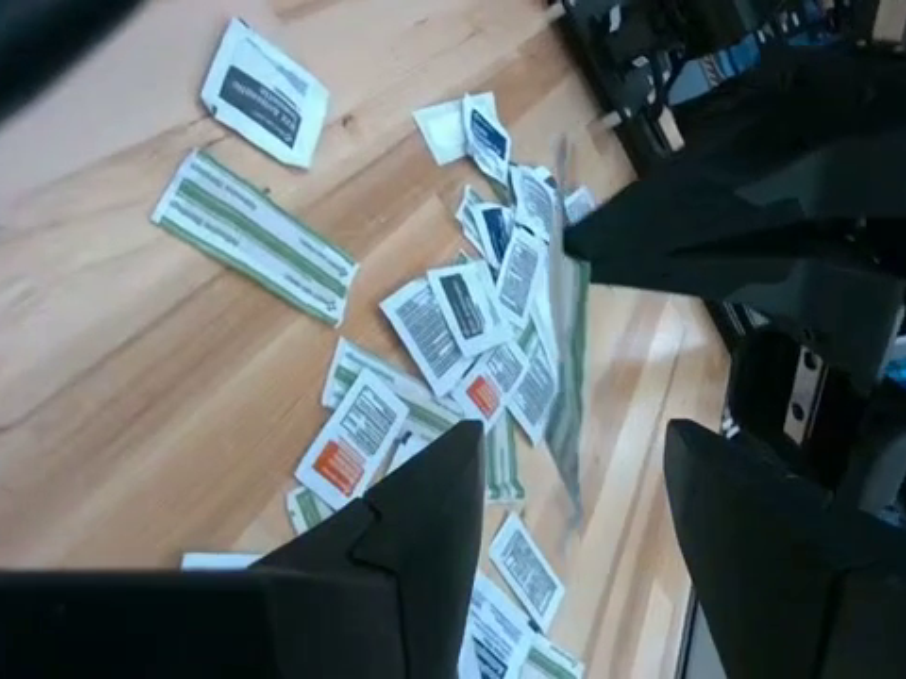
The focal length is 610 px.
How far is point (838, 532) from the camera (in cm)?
6.5
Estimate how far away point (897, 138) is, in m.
0.125
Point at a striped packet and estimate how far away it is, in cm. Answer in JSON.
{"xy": [214, 210], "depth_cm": 24.4}
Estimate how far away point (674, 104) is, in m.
0.642
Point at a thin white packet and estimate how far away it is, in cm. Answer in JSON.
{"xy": [265, 97], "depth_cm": 27.5}
